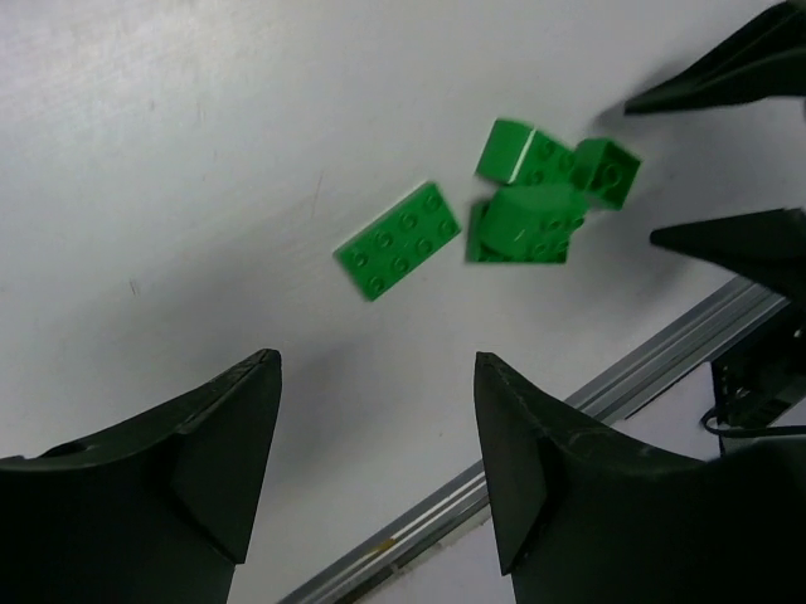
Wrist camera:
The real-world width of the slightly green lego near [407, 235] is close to 32 millimeters.
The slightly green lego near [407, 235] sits 254 millimeters from the camera.
